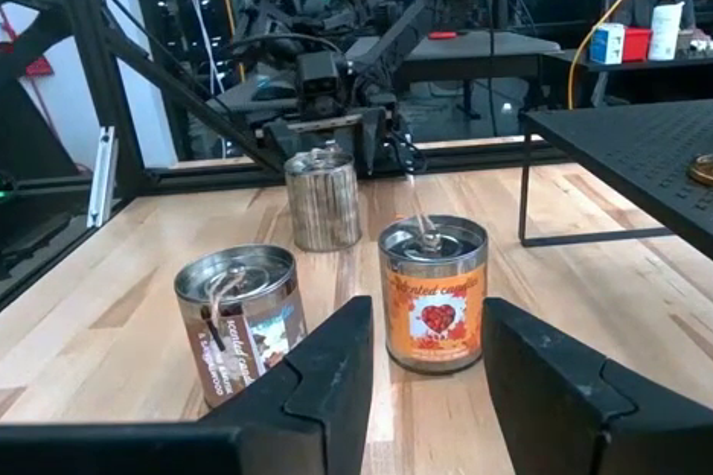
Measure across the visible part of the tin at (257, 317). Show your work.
Physical size ≈ 7.0 cm
Edge pixels: (187, 337), (300, 306)
Size in pixels = √((300 − 187)² + (337 − 306)²) = 117 px
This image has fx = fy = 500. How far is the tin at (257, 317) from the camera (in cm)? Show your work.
Distance = focal length × physical size / size in pixels = 500 × 7.0 / 117 = 29.9 cm
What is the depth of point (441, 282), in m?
0.321
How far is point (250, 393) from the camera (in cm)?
6.4
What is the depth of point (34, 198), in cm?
82.9
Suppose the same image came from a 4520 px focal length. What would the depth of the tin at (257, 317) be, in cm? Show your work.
Distance = focal length × physical size / size in pixels = 4520 × 7.0 / 117 = 270.4 cm
